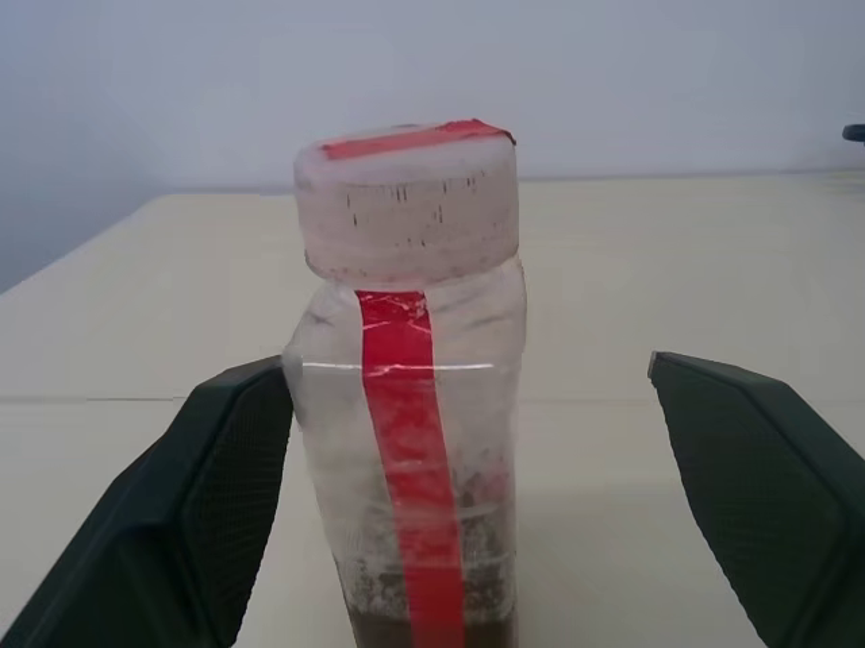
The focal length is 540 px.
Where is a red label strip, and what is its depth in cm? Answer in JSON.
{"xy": [398, 336], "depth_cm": 7.9}
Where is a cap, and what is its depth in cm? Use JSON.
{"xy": [407, 208], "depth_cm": 7.2}
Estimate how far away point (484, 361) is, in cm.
8.0
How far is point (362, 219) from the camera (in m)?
0.073
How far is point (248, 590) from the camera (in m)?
0.072
